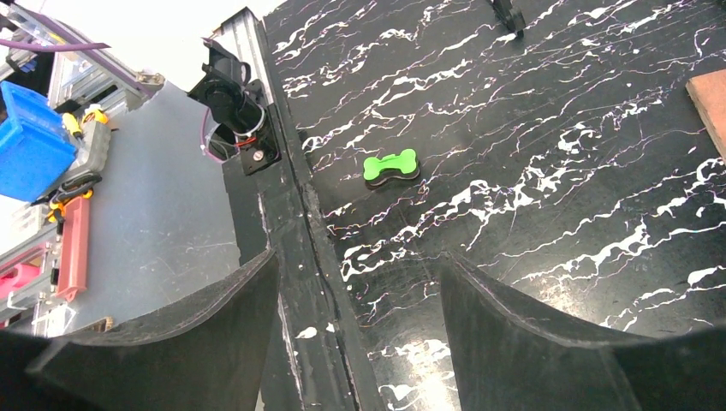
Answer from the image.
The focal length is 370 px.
end effector lateral offset to the green-handled eraser	2 inches right
viewer distance to the green-handled eraser	19 inches
